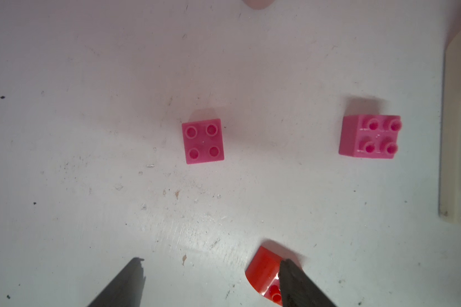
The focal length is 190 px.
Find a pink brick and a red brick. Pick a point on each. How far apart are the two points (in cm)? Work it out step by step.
Pink brick: at (202, 141), depth ≈ 15.1 cm
Red brick: at (262, 272), depth ≈ 17.1 cm
Offset across the image ≈ 12.3 cm
Depth offset = 17.1 - 15.1 = 2.0 cm
Total distance = sqrt(offset across the image^2 + depth offset^2) = sqrt(12.3^2 + 2.0^2) = 12.5 cm
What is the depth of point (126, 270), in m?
0.09
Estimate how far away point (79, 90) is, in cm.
16.6
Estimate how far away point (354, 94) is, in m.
0.16
